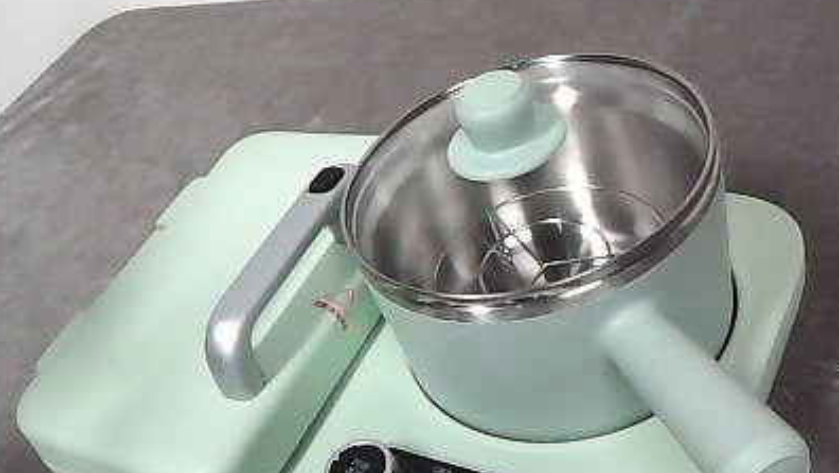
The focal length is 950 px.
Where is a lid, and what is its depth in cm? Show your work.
Position in the image: (528, 189)
Opposite edges: (358, 253), (708, 117)
Apparent size = √((708 − 358)² + (253 − 117)²) = 375 px
Real size ≈ 15.0 cm
Depth = focal length × real size / apparent size = 950 × 15.0 / 375 = 38.0 cm
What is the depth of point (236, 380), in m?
0.45
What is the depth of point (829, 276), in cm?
48.6
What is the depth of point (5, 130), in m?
1.01
